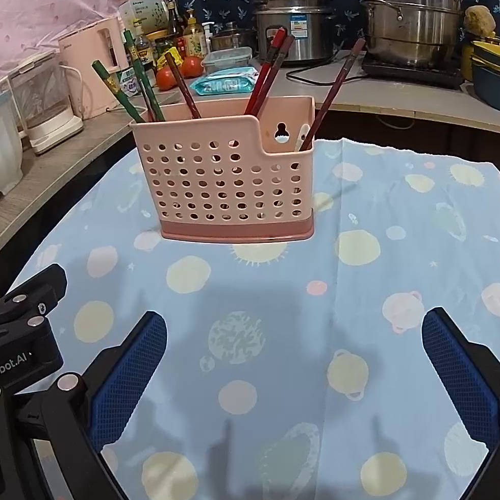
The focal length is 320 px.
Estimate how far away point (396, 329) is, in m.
0.260
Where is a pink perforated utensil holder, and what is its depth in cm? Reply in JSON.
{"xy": [226, 176], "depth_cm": 30.5}
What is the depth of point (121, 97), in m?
0.247
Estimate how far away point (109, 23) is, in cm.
55.2
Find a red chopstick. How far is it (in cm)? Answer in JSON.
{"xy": [359, 43], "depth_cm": 27.8}
